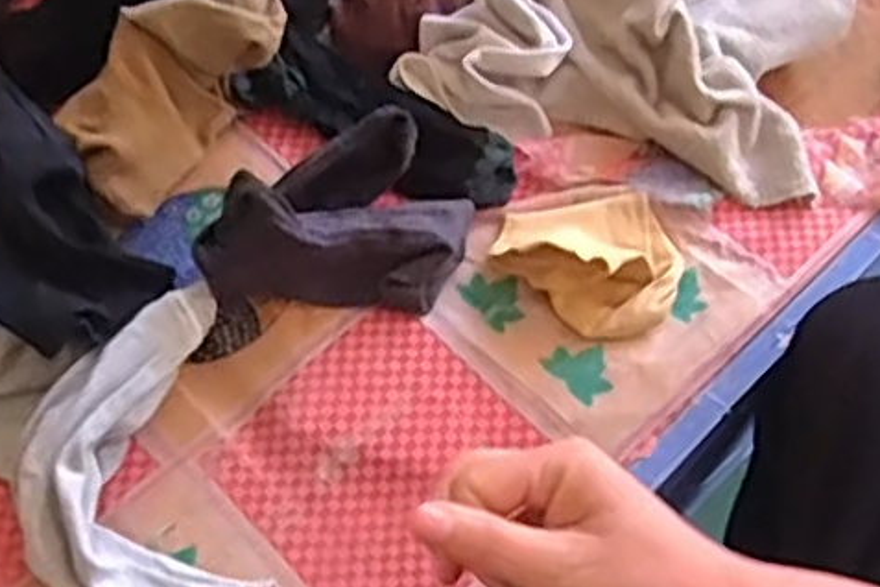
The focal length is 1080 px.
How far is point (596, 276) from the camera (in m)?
0.609
